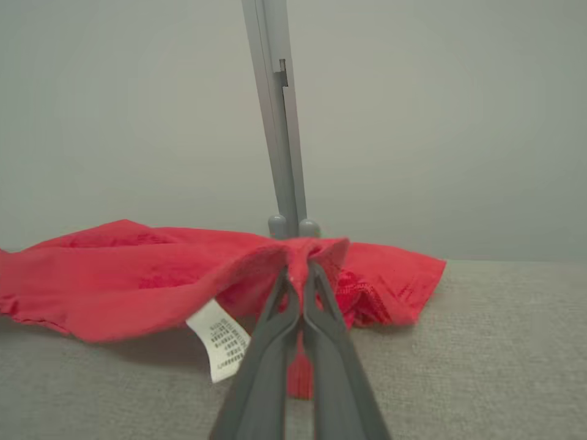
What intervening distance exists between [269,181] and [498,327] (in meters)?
0.419

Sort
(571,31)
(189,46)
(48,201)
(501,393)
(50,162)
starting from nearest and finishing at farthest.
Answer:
(501,393) → (571,31) → (189,46) → (50,162) → (48,201)

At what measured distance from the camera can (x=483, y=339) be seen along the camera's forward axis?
0.200 meters

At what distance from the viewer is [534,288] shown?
0.793 feet

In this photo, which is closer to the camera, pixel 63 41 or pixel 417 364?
pixel 417 364

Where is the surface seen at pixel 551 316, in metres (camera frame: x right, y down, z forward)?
(0.191, 0.071, 0.213)

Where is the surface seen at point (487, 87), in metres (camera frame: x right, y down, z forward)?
(0.244, -0.167, 0.389)

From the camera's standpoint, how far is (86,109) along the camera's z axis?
0.560m

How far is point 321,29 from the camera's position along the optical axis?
0.404m

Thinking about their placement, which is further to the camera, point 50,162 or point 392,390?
point 50,162

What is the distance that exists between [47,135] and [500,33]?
781 mm

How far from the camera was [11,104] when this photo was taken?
0.592m

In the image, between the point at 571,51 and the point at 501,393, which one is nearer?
the point at 501,393

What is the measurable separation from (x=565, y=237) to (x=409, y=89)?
33.8 centimetres

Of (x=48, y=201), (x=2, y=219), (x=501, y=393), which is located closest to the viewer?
(x=501, y=393)

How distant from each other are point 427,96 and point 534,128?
0.146 m

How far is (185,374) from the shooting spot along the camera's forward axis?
0.195m

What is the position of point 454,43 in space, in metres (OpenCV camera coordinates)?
(0.194, -0.213, 0.375)

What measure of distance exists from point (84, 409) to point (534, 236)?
0.600 meters

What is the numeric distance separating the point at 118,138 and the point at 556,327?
67.7cm

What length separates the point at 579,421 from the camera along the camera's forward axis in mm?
145

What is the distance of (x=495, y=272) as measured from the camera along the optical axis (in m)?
0.263

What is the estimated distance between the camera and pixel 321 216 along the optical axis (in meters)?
0.553
